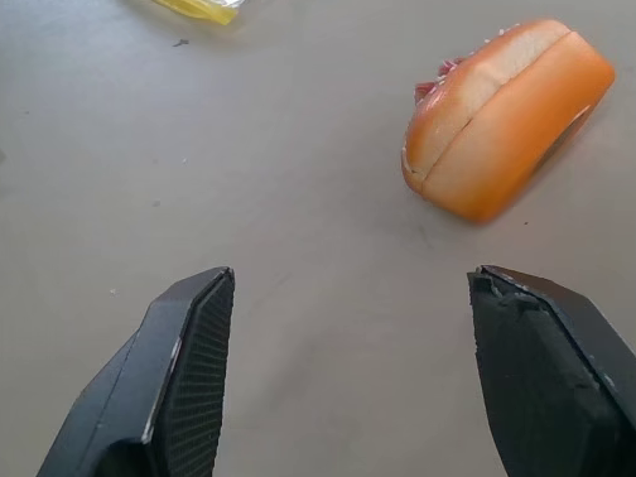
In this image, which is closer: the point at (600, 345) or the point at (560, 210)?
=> The point at (600, 345)
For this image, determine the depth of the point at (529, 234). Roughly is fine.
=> ~6 inches
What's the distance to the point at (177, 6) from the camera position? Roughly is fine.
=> ~12 inches
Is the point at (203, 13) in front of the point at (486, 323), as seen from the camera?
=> No
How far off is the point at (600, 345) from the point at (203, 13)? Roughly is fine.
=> ~11 inches
